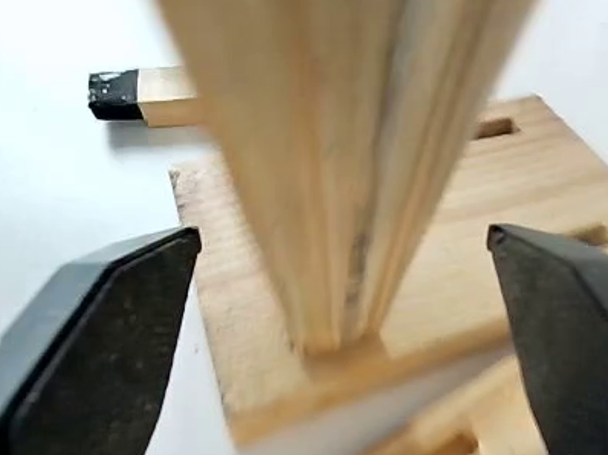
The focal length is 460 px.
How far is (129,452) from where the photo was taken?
0.077m

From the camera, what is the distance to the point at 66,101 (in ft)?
1.008

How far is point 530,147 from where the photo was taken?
0.851 feet

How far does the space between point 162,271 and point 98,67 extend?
0.288 meters

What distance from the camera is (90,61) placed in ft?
1.089

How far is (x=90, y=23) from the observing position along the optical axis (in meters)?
0.361

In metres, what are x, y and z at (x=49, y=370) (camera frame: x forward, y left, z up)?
(0.061, 0.031, -0.017)

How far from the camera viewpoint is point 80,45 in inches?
13.55

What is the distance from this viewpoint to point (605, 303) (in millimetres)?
60

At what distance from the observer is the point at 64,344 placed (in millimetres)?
64

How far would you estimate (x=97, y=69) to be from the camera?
0.328 meters

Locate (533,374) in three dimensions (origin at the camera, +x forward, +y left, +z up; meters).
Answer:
(0.080, -0.041, -0.026)

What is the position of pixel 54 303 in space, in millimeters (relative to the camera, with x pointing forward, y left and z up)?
(71, 35, -11)
